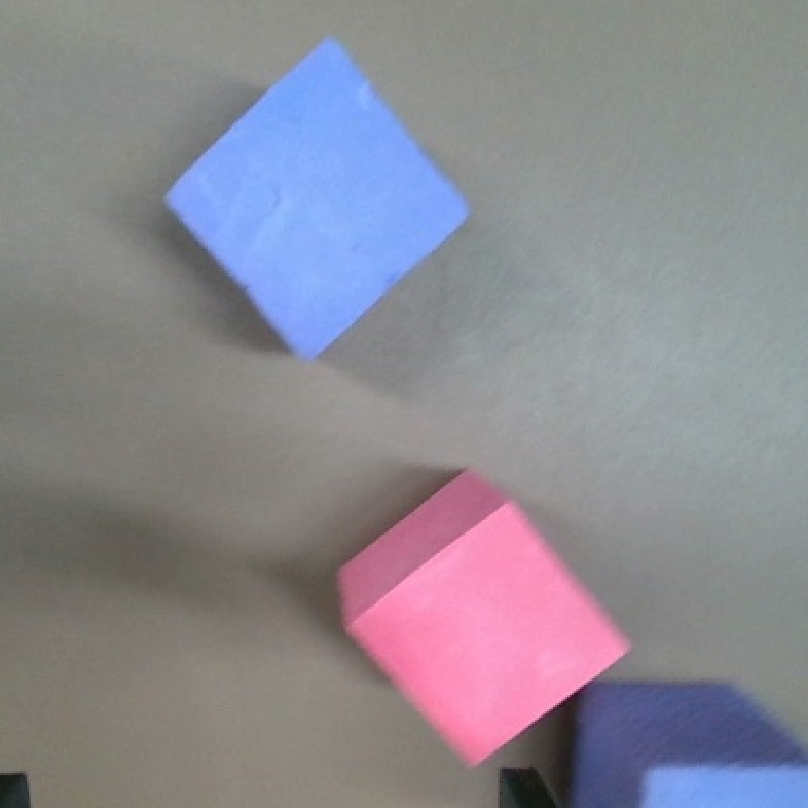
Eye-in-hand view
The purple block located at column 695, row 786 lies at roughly 24.7 cm from the camera.
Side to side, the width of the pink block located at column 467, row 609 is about 6.1 cm.
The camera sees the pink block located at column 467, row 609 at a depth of 23.3 cm.
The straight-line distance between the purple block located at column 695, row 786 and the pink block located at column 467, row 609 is 9.5 cm.
